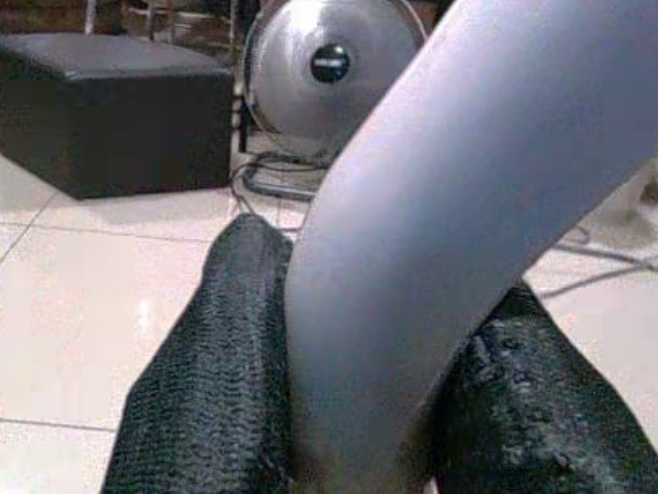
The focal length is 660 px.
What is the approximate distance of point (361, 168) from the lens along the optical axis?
0.218 ft

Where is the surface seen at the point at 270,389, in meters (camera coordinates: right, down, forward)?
(-0.006, 0.013, 0.062)

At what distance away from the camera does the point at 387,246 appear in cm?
6.4

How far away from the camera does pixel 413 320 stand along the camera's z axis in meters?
0.065

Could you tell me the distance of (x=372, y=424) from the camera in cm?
7.1

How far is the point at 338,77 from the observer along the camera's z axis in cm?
138.0

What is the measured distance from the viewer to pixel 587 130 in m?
0.060

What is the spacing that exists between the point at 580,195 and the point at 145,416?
45 millimetres

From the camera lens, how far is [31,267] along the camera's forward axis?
1133mm

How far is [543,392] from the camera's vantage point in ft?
0.209

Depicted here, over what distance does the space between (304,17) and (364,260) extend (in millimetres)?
1401

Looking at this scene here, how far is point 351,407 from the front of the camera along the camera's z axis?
0.070 meters

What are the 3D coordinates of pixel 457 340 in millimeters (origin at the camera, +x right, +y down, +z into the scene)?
(13, 9, 67)

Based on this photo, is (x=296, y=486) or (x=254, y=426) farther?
(x=296, y=486)

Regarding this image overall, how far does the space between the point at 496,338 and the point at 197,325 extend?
31mm

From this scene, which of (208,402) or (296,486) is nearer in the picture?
(208,402)

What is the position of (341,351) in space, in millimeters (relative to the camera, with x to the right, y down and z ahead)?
(1, 11, 68)

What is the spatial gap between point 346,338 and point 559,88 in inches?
1.23
